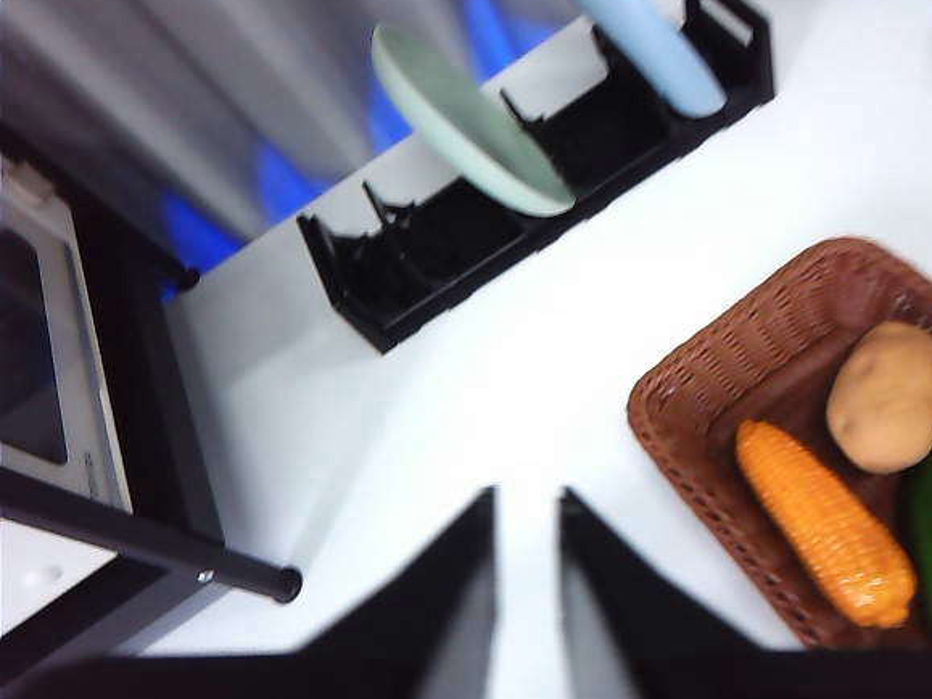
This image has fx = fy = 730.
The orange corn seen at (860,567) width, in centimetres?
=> 4.3 cm
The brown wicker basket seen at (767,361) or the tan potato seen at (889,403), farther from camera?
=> the brown wicker basket
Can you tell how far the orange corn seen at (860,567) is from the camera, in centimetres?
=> 38.4 cm
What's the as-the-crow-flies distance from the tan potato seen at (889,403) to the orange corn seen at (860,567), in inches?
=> 3.6 in
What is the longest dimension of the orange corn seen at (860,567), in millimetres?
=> 139 mm
